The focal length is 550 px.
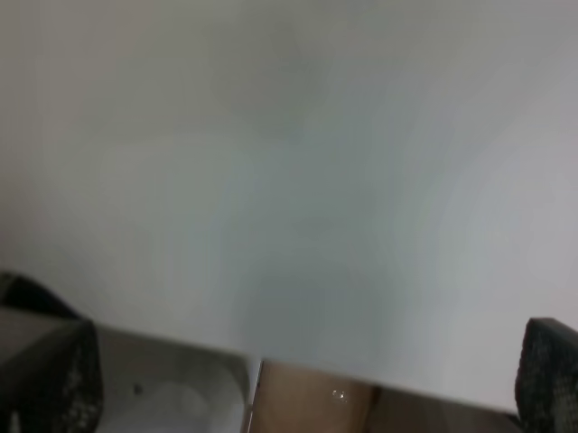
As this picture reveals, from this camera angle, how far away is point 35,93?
29.7cm

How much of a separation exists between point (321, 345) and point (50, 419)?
24.0 centimetres

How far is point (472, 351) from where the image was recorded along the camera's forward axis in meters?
0.331

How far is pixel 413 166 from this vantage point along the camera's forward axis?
0.295 m

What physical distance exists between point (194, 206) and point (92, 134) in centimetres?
6.7

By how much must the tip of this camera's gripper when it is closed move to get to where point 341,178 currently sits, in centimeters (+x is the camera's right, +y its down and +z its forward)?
(2.5, -5.1, 17.9)

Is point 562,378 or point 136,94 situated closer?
point 562,378

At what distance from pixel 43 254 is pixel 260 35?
0.178 m

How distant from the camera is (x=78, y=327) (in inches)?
4.64

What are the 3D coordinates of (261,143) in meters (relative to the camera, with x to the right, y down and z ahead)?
(-0.016, -0.040, 0.298)

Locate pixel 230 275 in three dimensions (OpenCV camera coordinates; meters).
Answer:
(-0.035, 0.034, 0.323)

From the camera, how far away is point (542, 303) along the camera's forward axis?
0.320 metres

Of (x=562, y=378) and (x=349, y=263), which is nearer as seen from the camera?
(x=562, y=378)

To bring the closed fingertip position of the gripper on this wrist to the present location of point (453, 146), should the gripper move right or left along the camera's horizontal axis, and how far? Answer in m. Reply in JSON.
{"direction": "right", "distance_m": 0.083}

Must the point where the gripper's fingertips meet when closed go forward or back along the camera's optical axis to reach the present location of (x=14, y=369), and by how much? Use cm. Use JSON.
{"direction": "back", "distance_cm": 2.6}

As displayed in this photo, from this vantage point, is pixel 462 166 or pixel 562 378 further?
pixel 462 166

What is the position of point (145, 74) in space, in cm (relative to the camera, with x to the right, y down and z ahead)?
(-7.6, -7.5, 29.1)

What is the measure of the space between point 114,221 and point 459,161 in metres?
0.195

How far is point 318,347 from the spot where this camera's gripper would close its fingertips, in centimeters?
22.1

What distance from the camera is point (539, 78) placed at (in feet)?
0.914

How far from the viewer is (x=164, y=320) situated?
13.16 inches

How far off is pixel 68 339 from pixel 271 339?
0.230m

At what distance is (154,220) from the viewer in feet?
1.037

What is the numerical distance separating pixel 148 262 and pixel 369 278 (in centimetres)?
13.0

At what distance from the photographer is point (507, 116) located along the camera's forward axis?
285 mm
